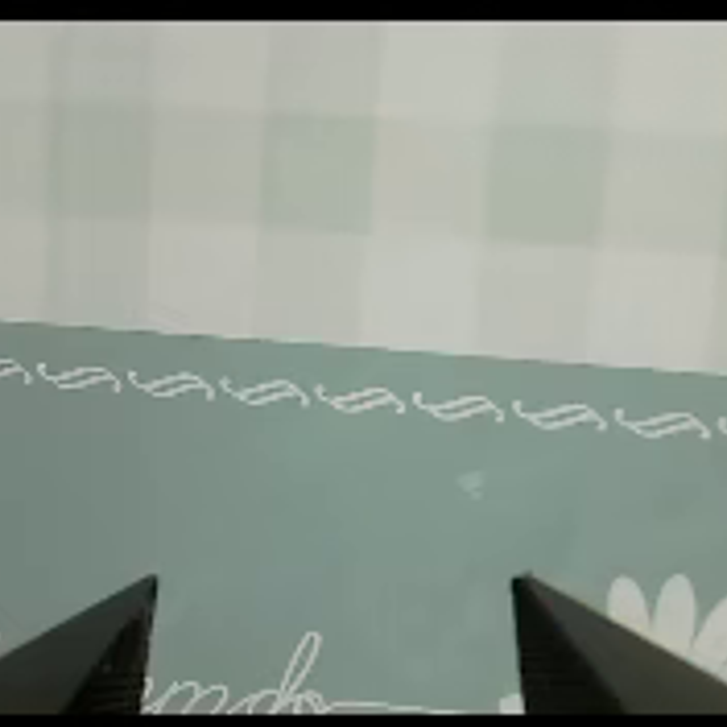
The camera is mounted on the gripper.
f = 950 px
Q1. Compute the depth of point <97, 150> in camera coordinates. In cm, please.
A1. 34.4 cm.

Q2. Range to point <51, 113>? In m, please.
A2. 0.345 m.

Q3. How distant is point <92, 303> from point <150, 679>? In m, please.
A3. 0.144 m.

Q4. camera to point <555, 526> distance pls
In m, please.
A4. 0.343 m.

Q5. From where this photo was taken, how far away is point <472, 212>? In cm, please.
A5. 33.8 cm.

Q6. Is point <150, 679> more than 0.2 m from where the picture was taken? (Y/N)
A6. Y.

